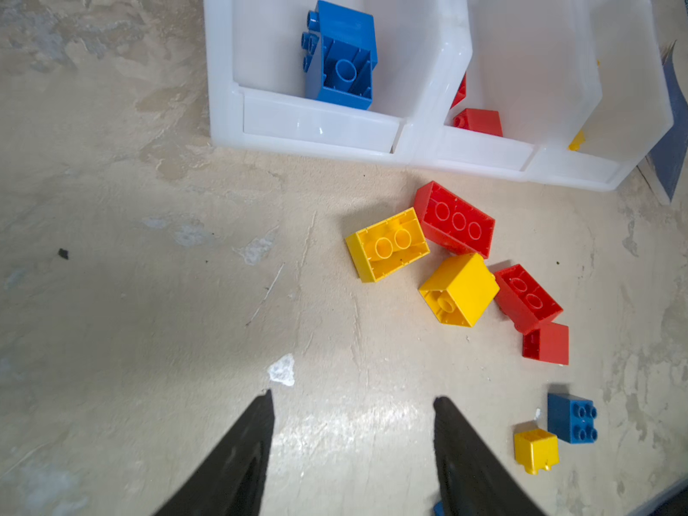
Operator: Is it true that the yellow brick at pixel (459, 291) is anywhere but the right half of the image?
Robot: no
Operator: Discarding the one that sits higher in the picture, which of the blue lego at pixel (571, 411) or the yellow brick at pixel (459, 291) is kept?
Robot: the blue lego
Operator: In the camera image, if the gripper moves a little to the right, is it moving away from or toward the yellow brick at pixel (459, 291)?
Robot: toward
